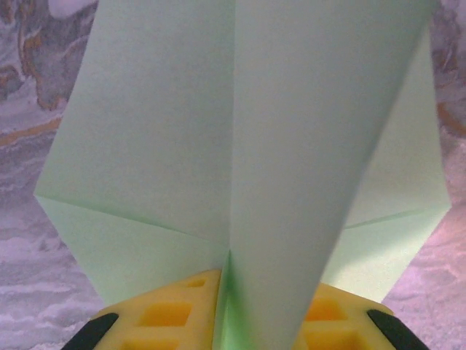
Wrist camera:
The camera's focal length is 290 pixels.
Q: Where do I need to move, side to side and up and down, to be pointing at the paper at <183, 160>, in meters? Round it. Answer in a sentence.
A: 0.02 meters to the left and 0.04 meters up should do it.
Q: So how far away from us is the paper at <183, 160> in this picture, in meters? Round it. Tell me briefly.
A: Somewhere near 0.08 meters.
